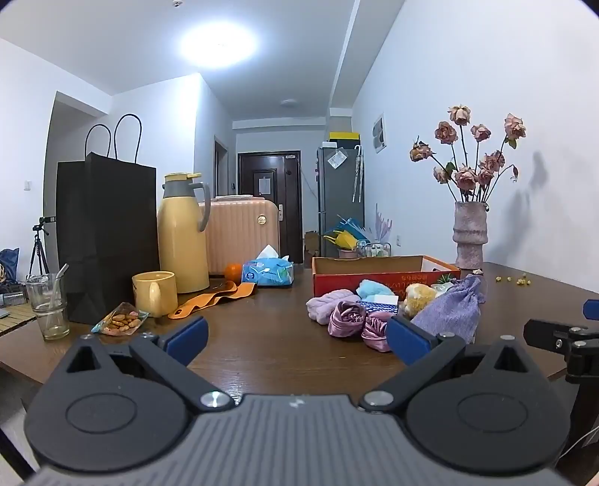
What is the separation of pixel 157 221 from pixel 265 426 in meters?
0.711

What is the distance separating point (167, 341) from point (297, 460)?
7.9 cm

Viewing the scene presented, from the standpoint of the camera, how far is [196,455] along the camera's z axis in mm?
39

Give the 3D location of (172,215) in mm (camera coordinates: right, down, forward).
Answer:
(-312, -86, 645)

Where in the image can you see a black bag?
[107, 239]

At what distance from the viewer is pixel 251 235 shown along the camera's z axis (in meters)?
0.834

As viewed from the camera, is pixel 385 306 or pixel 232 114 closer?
pixel 385 306

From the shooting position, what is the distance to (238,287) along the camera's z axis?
700mm

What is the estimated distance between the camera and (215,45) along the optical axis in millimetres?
2179

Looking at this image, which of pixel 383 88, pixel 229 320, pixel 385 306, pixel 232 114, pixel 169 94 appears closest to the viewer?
pixel 385 306

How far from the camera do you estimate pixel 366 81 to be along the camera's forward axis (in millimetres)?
2719

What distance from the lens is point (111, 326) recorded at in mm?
390

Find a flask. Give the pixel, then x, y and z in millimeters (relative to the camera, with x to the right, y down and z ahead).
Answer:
[184,231], at (-283, -46, 654)

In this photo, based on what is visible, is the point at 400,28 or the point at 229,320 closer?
the point at 229,320

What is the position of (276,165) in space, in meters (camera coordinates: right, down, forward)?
(-0.408, -1.547, 4.966)

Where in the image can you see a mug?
[154, 294]

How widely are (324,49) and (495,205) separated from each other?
2476 millimetres

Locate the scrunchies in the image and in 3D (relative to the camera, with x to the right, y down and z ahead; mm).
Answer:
(358, 322), at (88, 106, 398)

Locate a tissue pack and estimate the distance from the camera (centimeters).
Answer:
(268, 270), 72.6 centimeters

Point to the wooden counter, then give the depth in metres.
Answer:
[262, 337], 0.426 metres

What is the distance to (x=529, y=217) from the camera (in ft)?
2.409

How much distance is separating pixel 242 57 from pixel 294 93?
47.81 inches

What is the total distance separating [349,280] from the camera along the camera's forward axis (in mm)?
552
